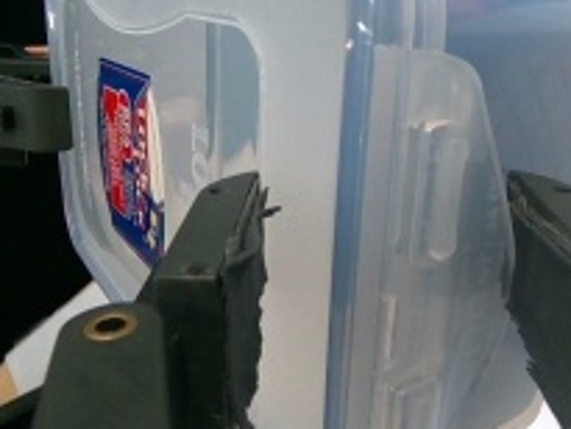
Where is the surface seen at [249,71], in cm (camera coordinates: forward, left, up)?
(11.6, 0.7, 2.8)

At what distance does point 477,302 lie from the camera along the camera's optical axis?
97 mm

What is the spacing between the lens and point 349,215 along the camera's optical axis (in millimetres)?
85

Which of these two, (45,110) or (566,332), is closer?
(566,332)

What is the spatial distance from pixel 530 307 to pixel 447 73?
0.037 m

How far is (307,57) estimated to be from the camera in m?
0.091

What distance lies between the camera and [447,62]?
0.080 metres

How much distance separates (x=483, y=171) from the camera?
88mm

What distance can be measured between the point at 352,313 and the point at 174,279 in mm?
29

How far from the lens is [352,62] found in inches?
3.15

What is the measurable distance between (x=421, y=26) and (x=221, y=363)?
0.050m

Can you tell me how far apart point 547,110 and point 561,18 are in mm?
17

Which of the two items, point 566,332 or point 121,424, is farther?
point 566,332

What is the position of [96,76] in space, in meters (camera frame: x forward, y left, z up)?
(0.224, 0.068, 0.050)

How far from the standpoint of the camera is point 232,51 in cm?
12.4

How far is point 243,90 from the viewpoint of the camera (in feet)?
0.399

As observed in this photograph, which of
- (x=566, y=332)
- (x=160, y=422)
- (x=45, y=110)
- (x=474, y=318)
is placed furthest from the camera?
(x=45, y=110)

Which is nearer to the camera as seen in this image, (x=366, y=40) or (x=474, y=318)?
(x=366, y=40)

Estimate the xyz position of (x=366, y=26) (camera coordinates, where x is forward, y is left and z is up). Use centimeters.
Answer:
(7.8, -1.1, 2.5)

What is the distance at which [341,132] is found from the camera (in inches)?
3.33

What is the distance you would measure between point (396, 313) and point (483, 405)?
52 mm

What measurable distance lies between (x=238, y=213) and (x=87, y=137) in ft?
0.562

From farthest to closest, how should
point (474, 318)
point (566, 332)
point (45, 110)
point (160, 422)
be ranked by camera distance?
point (45, 110) → point (474, 318) → point (566, 332) → point (160, 422)
